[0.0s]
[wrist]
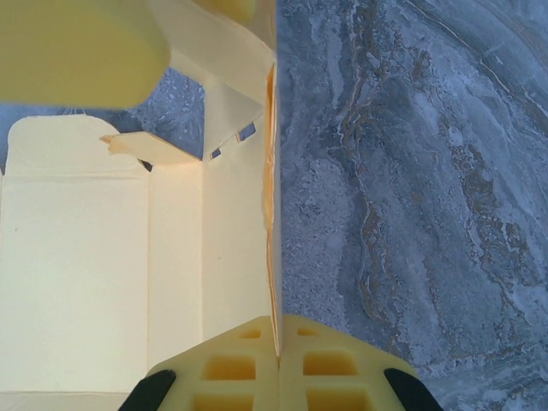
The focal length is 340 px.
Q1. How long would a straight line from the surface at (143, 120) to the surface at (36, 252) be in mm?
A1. 118

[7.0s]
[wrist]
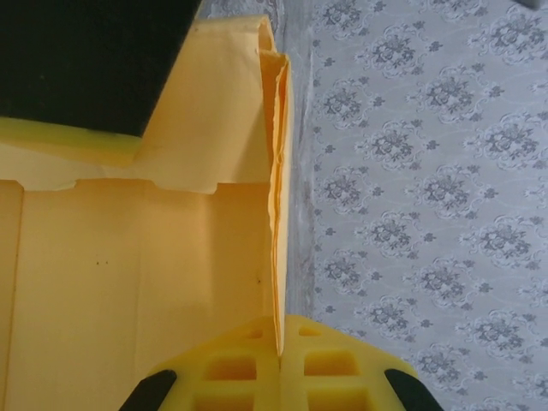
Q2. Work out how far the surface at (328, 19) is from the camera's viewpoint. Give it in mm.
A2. 439

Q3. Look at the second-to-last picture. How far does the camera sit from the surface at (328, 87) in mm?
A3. 275

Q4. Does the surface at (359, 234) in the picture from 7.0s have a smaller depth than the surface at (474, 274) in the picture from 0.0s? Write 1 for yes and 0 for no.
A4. 0

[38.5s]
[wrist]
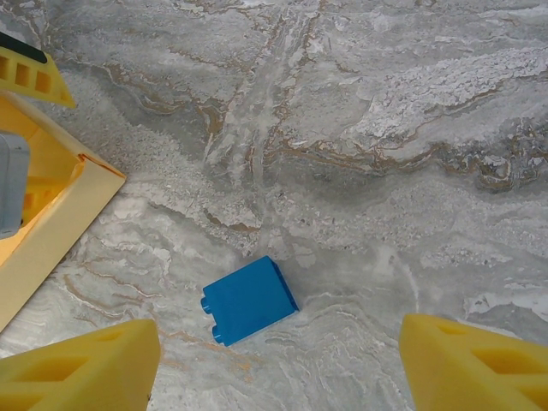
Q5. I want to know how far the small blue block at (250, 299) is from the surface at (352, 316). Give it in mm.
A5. 61

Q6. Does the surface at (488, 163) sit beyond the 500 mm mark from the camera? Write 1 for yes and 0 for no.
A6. 0

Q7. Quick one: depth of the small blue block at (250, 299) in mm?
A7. 167

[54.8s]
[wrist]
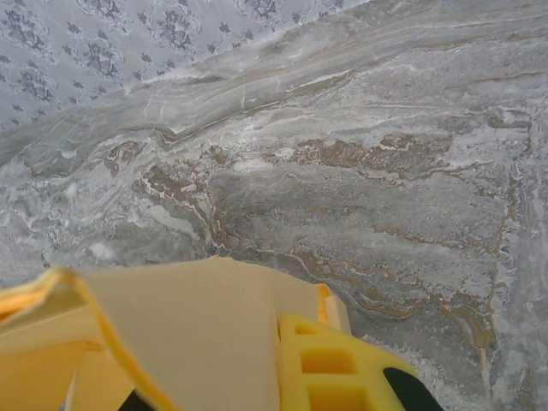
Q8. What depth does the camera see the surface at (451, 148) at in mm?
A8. 239

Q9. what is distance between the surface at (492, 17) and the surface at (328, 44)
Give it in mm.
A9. 148

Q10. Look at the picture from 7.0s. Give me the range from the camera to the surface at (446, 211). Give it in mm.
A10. 415

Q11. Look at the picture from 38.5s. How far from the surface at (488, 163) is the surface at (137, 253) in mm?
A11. 229

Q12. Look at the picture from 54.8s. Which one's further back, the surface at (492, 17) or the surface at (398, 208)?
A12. surface at (492, 17)

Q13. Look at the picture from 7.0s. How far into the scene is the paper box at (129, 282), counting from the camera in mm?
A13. 116

